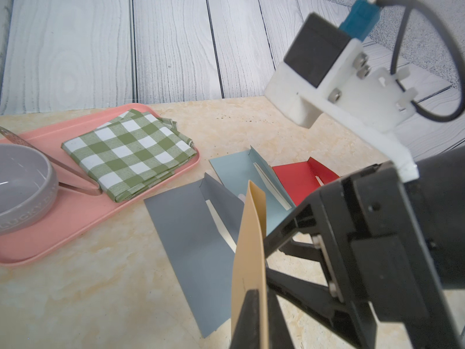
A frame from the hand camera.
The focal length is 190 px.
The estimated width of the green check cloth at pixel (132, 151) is 17 centimetres.
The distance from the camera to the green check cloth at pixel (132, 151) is 35 centimetres.
